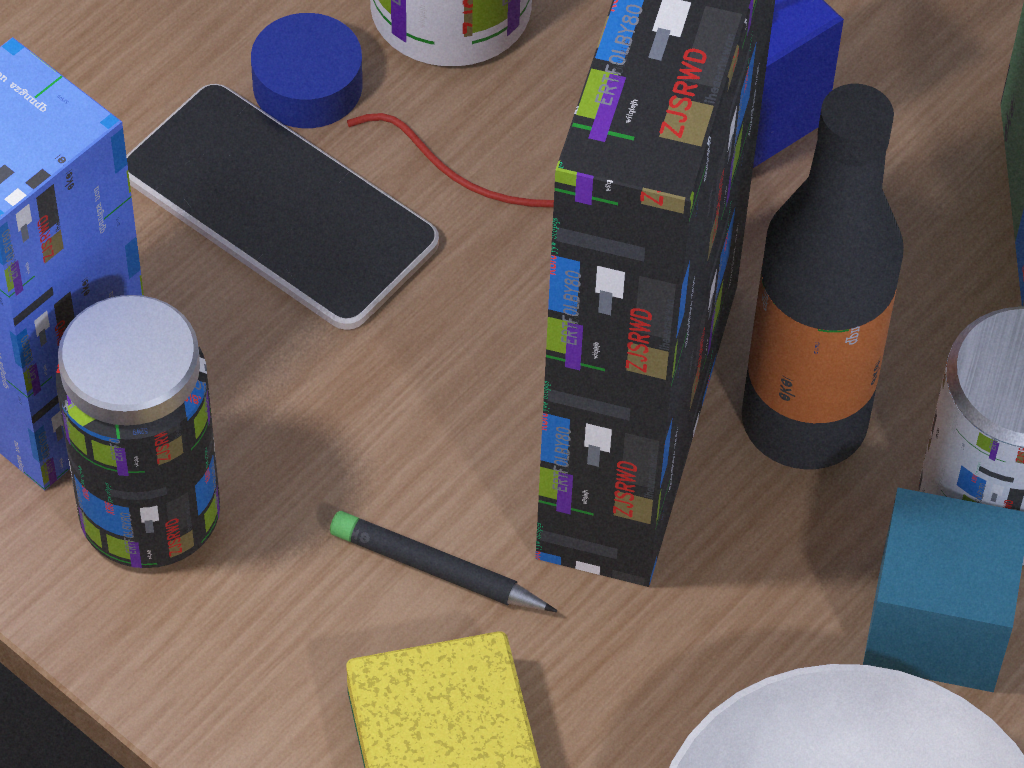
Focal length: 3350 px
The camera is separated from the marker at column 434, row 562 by 151 cm.
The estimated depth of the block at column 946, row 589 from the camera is 146 cm.
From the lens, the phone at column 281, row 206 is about 163 cm away.
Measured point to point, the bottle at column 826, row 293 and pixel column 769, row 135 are 21 cm apart.
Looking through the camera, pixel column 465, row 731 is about 145 cm away.
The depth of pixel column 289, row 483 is 155 cm.
